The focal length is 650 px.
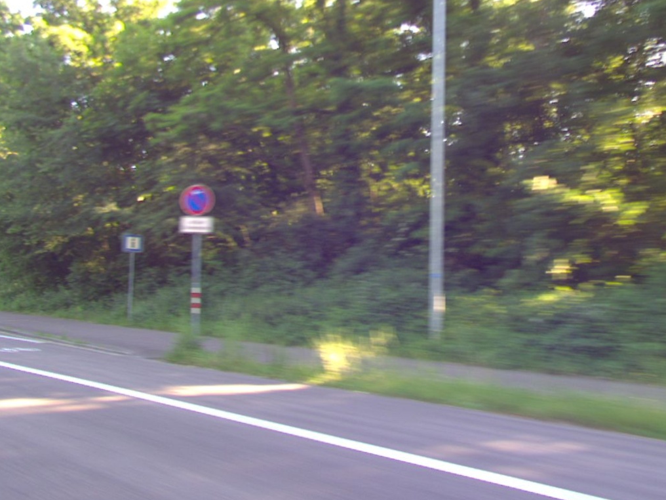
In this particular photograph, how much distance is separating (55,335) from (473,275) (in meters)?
12.6

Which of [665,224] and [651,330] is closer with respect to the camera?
[651,330]

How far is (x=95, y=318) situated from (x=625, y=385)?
20.8 meters

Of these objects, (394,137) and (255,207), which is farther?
(255,207)

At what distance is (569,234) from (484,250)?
3197mm

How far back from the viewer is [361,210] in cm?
2165

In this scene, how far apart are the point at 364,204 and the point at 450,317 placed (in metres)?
6.15

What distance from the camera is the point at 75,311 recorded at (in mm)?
27215

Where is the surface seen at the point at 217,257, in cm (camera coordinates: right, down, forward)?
(-393, 26, 2266)

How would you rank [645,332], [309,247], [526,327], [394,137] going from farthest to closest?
[309,247] > [394,137] > [526,327] > [645,332]

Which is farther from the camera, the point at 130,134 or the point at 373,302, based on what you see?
the point at 130,134

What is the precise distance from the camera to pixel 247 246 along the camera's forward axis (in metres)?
24.2

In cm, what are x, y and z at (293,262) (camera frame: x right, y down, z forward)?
(-122, 38, 2029)

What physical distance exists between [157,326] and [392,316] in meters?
8.59

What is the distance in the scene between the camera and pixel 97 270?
2829cm

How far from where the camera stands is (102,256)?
90.9ft

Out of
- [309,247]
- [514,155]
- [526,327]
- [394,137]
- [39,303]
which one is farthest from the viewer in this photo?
[39,303]

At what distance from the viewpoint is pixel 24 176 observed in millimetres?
27028

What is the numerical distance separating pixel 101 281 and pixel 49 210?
3.74 metres

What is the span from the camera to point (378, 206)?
73.3ft

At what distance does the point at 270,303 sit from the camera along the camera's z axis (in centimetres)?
1794

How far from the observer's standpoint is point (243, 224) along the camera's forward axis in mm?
22265

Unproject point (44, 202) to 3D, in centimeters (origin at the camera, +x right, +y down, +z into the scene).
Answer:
(-1167, -187, 2720)
